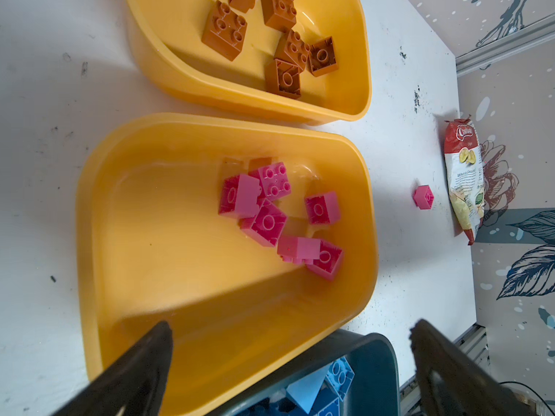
Along the gripper's pointing direction, how far is the fingertip plane from the pink lego at (323, 206)? [m] A rough figure will do. 0.18
How far ahead of the fingertips is the pink brick at (237, 201), measured along the gripper's pointing direction? [m] A rough figure will do. 0.11
Must the end effector translate rightward to align with the pink lego at (323, 206)? yes
How far sideways must you move the gripper to be aligned with the pink brick at (237, 201)? [m] A rough figure will do. Count right as positive. -0.04
